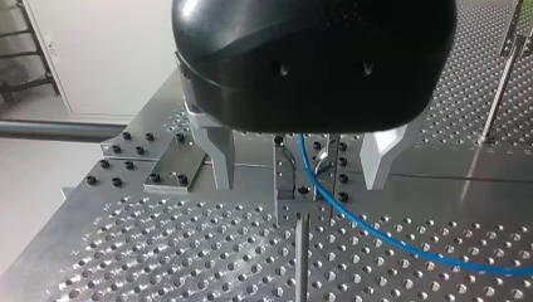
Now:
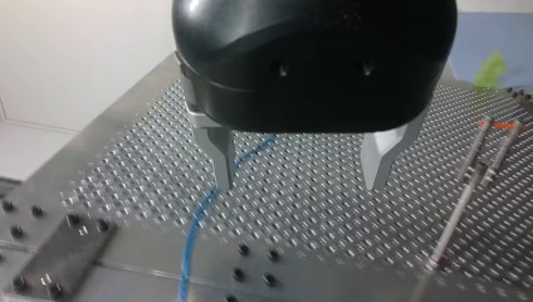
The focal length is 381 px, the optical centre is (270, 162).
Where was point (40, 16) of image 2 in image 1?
[89, 13]
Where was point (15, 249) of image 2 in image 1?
[142, 161]
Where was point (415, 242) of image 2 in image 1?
[465, 126]
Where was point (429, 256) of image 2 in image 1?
[479, 134]
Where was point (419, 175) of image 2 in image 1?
[464, 79]
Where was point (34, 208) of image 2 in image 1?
[148, 134]
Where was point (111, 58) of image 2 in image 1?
[156, 42]
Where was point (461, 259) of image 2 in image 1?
[508, 134]
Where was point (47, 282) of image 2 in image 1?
[173, 175]
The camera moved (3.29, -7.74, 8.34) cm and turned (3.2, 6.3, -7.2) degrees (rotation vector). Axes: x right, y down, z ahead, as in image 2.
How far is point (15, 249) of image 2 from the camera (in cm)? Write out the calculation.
Match in image 1: (142, 161)
Lens distortion: small
Without the rotation = (142, 161) rotated by (-3.2, -6.3, 7.2) degrees = (93, 163)
Disparity in y = 163 − 249 = -86 px
Pixels from centre = 163 − 162 = 1 px
Depth = (focal length × move down − pixels from centre × move ahead) / disparity = (381 × (-7.74) − 1 × 8.34) / (-86) = (-2948.94 − 8.34) / (-86) = -2957.28 / (-86) = 34.4 cm
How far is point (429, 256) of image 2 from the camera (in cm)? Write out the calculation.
Match in image 1: (479, 134)
Lens distortion: small
Without the rotation = (479, 134) rotated by (-3.2, -6.3, 7.2) degrees = (428, 179)
Disparity in y = 179 − 256 = -77 px
Pixels from centre = 179 − 162 = 17 px
Depth = (focal length × move down − pixels from centre × move ahead) / disparity = (381 × (-7.74) − 17 × 8.34) / (-77) = (-2948.94 − 141.78) / (-77) = -3090.72 / (-77) = 40.1 cm
